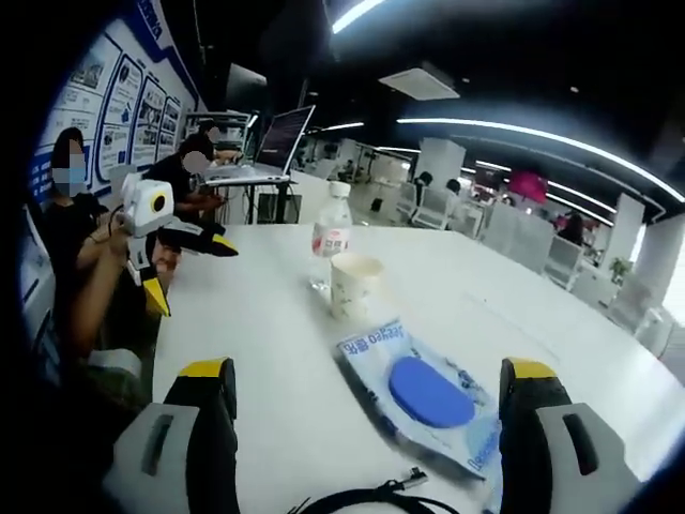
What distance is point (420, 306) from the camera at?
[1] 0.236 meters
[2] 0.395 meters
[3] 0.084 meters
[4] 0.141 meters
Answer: [2] 0.395 meters
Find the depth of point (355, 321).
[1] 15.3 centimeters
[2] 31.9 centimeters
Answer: [2] 31.9 centimeters
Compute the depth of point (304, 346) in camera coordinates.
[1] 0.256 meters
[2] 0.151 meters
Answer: [1] 0.256 meters
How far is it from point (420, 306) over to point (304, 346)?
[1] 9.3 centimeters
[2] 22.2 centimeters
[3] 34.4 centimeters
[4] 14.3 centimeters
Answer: [2] 22.2 centimeters
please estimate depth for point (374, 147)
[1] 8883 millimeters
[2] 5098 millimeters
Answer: [2] 5098 millimeters
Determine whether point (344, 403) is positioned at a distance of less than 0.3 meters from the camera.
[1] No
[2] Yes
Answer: [2] Yes
